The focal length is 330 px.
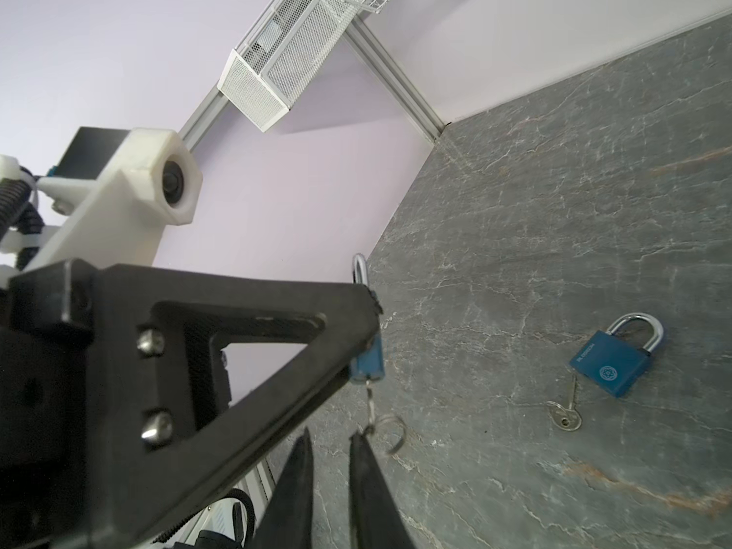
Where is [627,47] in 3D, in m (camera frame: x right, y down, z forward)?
(0.334, -0.276, 0.460)

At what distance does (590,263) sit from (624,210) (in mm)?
59

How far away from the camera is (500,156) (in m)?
0.531

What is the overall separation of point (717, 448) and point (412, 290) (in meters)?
0.325

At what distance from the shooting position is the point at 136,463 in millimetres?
71

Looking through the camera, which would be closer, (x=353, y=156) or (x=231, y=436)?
(x=231, y=436)

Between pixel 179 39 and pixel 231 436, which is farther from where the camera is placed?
pixel 179 39

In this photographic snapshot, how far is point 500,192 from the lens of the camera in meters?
0.486

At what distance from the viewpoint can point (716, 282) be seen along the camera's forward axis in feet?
0.876

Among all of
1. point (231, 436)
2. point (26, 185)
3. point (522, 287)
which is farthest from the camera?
point (522, 287)

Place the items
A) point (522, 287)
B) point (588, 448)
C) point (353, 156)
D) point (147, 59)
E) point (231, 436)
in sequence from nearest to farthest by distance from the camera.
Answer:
1. point (231, 436)
2. point (588, 448)
3. point (522, 287)
4. point (147, 59)
5. point (353, 156)

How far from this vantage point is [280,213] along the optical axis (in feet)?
2.053

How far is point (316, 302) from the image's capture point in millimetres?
99

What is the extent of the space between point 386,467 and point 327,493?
98 mm

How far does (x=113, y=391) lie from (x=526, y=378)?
0.328 metres

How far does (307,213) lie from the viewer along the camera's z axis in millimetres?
653

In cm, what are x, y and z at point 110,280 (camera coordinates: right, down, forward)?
(-7.3, 0.2, 8.6)

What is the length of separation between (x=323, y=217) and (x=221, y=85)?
28.3 cm

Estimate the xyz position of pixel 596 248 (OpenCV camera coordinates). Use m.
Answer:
(0.218, -0.024, 0.344)

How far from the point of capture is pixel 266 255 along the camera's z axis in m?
0.617

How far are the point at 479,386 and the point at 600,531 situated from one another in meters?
0.130

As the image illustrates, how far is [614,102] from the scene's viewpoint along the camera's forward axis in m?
0.427

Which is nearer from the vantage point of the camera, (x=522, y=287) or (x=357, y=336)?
(x=357, y=336)
